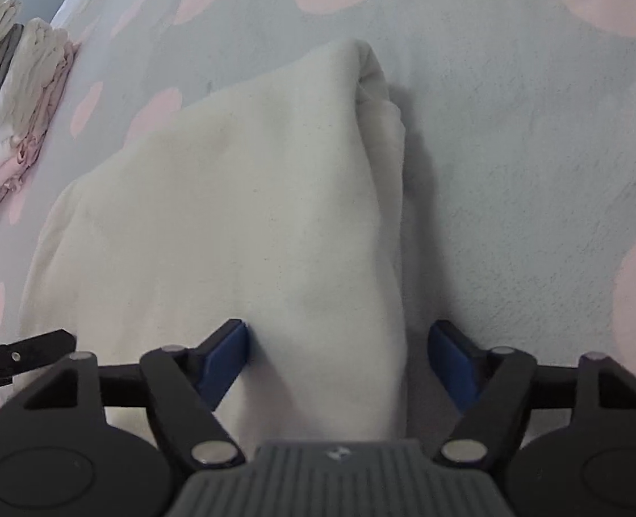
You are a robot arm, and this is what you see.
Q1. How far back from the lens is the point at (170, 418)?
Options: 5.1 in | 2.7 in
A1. 2.7 in

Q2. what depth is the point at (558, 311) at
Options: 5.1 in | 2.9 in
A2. 5.1 in

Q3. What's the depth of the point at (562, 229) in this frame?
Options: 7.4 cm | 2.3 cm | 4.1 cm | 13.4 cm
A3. 13.4 cm

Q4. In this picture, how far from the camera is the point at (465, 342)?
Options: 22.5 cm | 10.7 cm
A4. 10.7 cm

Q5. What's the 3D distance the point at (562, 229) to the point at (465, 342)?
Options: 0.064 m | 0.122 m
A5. 0.064 m

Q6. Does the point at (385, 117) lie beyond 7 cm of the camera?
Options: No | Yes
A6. Yes

